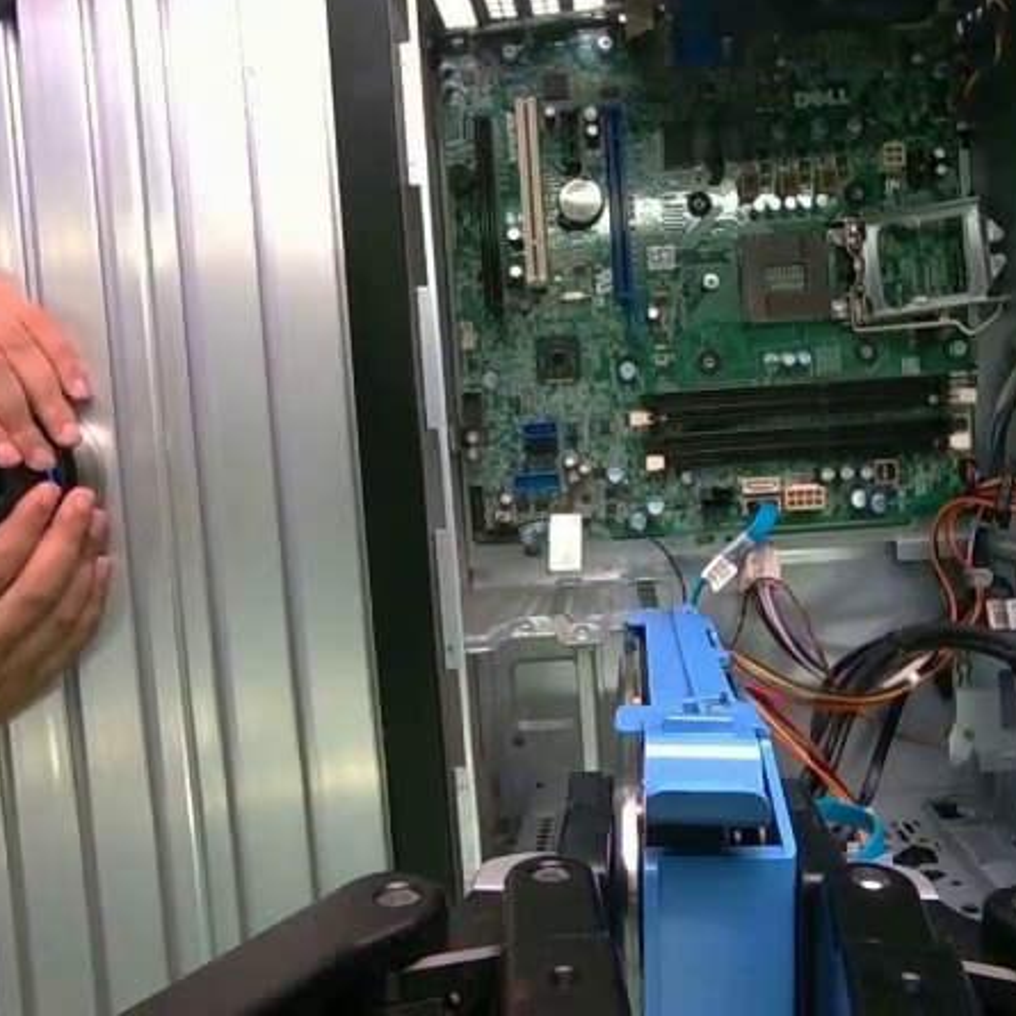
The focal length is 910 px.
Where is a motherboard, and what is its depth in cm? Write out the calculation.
Location: (724, 272)
Edges: (454, 291), (992, 265)
Span in pixels = √((992 - 454)² + (291 - 265)²) = 539 px
True span ≈ 24.6 cm
Depth = focal length × true span / span in pixels = 910 × 24.6 / 539 = 41.5 cm
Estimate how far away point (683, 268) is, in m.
0.427
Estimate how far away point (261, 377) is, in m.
0.453
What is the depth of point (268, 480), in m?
0.455
